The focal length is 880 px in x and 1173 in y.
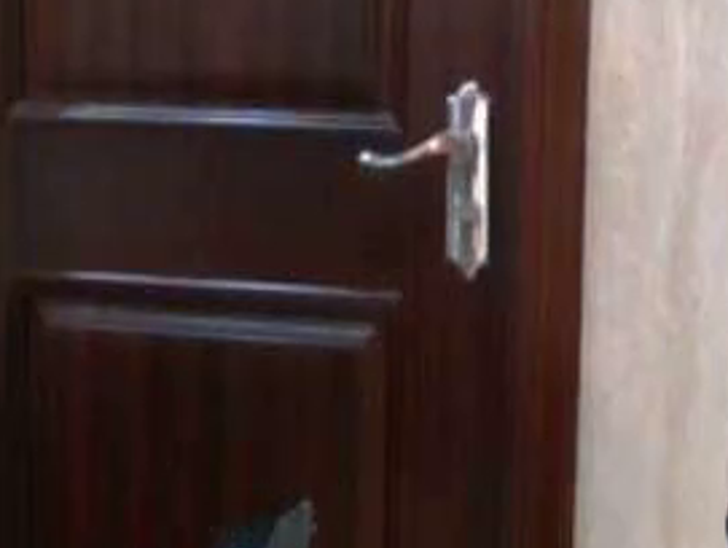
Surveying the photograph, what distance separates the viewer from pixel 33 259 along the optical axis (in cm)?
96.5

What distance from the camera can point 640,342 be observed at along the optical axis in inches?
28.79

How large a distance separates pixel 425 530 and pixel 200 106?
39.4 cm

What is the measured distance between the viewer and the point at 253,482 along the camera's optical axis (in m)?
0.930

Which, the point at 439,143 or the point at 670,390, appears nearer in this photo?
the point at 670,390

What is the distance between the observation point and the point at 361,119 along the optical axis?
2.851 ft

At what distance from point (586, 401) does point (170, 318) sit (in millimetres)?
436

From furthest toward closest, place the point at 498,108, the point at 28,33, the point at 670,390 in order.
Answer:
the point at 28,33 > the point at 498,108 > the point at 670,390

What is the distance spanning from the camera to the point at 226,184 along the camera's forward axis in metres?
0.908

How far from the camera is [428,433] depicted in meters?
0.878

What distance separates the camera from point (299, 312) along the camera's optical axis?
0.901m

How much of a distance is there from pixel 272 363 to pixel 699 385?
423mm

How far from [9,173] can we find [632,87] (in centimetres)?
64.3

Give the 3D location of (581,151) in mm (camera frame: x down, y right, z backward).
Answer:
(-77, 184, -710)

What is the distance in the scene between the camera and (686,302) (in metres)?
0.719

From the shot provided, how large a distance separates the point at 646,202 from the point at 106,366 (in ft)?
1.871

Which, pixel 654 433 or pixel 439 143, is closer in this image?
pixel 654 433

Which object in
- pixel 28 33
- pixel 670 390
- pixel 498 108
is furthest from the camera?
pixel 28 33

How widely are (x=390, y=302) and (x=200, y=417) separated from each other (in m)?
0.224

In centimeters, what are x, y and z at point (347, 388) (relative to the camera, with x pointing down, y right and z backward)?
(8.5, -1.1, -89.6)

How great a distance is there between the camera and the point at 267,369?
36.03 inches

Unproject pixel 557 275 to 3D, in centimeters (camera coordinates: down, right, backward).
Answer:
(0.0, 16.6, -72.5)

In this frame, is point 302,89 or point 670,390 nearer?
point 670,390
